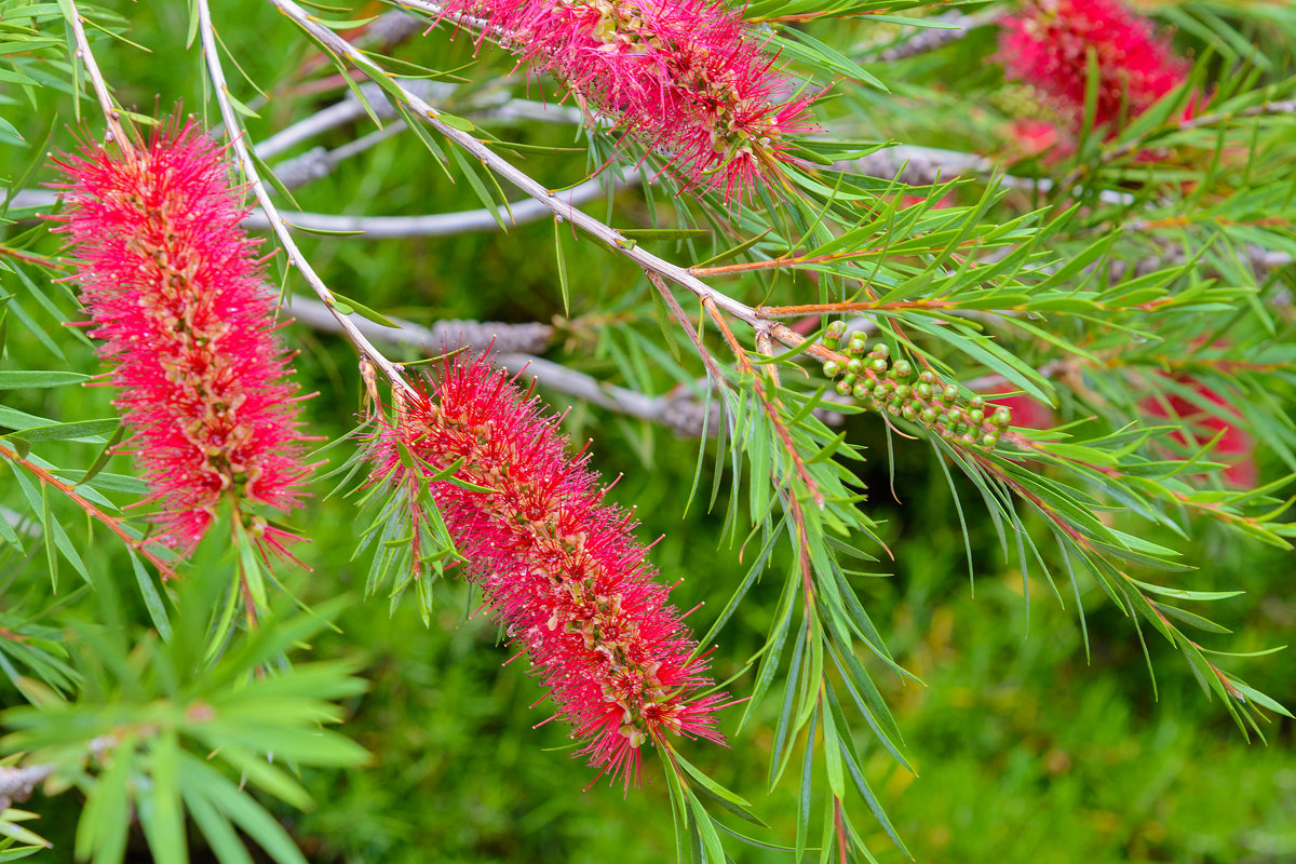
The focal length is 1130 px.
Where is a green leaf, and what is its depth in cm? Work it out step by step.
Position in the image: (563, 267)
Edges: (553, 220), (569, 316)
Size in the image = sqrt((569 - 553)^2 + (316 - 220)^2) = 97 px
True size ≈ 2.4 cm
Distance from the camera = focal length * true size / size in the image = 1130 * 2.4 / 97 = 28.0 cm
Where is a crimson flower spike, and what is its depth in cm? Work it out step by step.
Position in the image: (186, 329)
Edges: (131, 150), (264, 547)
Size in the image = sqrt((264 - 131)^2 + (547 - 150)^2) = 419 px
True size ≈ 8.9 cm
Distance from the camera = focal length * true size / size in the image = 1130 * 8.9 / 419 = 24.0 cm
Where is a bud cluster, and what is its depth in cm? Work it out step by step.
Position in the image: (909, 391)
Edges: (823, 343), (999, 435)
Size in the image = sqrt((999 - 823)^2 + (435 - 343)^2) = 199 px
True size ≈ 4.2 cm
Distance from the camera = focal length * true size / size in the image = 1130 * 4.2 / 199 = 23.8 cm
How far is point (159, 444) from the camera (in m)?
0.244
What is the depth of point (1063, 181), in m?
0.408
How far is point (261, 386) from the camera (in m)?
0.244
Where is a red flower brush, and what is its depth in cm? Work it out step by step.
Position in the image: (552, 565)
Edges: (432, 387), (688, 736)
Size in the image = sqrt((688 - 432)^2 + (736 - 387)^2) = 433 px
True size ≈ 10.3 cm
Distance from the camera = focal length * true size / size in the image = 1130 * 10.3 / 433 = 26.9 cm
